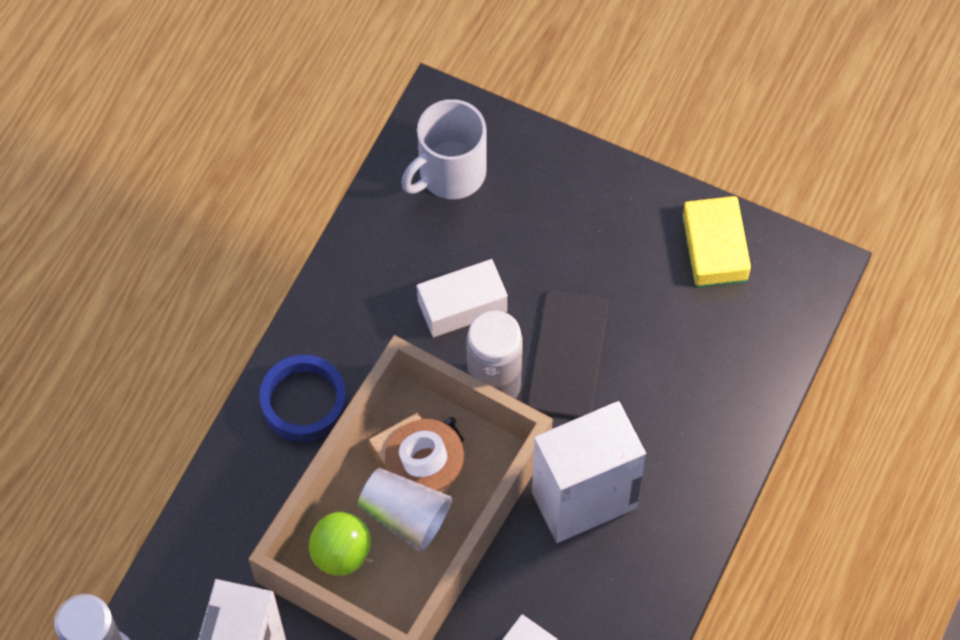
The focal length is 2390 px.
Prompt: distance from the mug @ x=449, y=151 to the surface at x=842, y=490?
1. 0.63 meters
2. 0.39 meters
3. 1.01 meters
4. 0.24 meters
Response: 3. 1.01 meters

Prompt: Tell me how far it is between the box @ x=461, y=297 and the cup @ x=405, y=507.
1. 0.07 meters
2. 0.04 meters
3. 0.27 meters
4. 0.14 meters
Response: 3. 0.27 meters

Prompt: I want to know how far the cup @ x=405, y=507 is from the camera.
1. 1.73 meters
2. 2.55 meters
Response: 2. 2.55 meters

